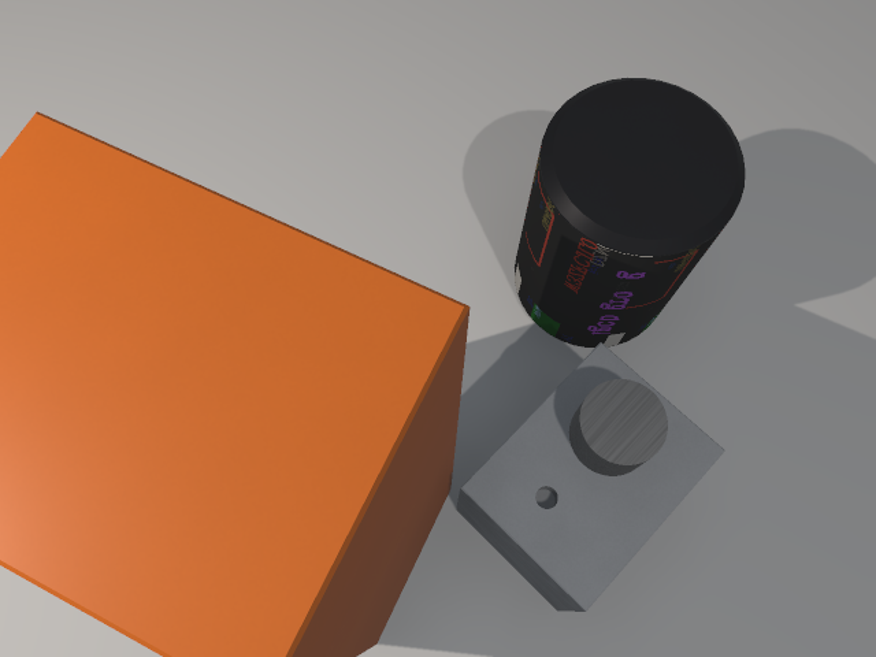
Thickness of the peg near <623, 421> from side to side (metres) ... 0.030
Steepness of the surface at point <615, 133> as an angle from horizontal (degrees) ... 0
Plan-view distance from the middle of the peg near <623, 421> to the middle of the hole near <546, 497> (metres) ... 0.033
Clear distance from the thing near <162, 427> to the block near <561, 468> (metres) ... 0.006
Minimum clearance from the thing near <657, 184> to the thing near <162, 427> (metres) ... 0.086
